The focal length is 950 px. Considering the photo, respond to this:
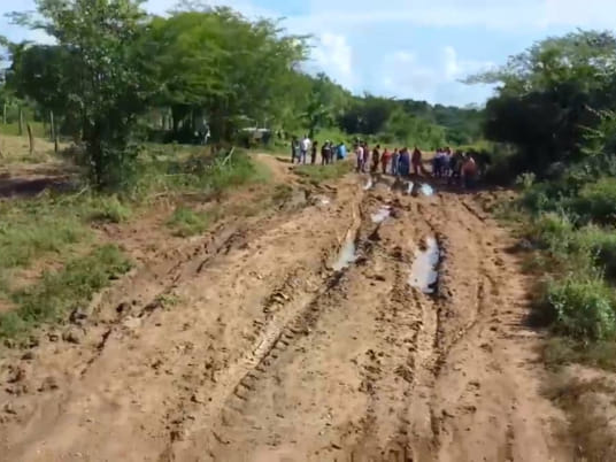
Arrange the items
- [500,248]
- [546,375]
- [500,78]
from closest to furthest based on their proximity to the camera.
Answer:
[546,375], [500,248], [500,78]

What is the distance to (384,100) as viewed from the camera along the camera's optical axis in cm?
6953

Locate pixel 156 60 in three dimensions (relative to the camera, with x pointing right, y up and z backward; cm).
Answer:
(-336, 379, -2107)

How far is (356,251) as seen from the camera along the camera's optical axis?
58.8 ft

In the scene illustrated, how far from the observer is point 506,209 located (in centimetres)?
2419

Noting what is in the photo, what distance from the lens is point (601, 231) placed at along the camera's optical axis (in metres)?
18.1

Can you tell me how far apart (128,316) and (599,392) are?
19.2 feet

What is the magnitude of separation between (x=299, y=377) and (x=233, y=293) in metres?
3.76

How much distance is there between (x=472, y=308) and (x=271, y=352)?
153 inches

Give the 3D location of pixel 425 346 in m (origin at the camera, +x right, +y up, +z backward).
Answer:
(1.45, -1.42, -11.74)

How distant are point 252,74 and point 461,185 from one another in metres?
7.88

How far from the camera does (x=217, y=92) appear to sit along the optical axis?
26136 mm

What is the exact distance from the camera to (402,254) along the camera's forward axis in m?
17.4

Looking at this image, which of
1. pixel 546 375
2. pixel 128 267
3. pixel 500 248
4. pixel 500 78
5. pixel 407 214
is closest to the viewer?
pixel 546 375

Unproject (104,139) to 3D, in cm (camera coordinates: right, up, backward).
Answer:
(-456, 204, -2118)

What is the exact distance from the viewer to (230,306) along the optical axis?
13024mm

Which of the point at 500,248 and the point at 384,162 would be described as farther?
the point at 384,162

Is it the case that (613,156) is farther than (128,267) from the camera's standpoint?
Yes

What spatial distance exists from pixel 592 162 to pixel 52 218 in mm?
14928

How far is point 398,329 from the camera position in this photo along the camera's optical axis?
1232cm

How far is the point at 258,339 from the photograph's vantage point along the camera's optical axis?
11.6 m

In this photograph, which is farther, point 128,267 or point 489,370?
point 128,267

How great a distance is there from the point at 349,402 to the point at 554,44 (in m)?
24.6
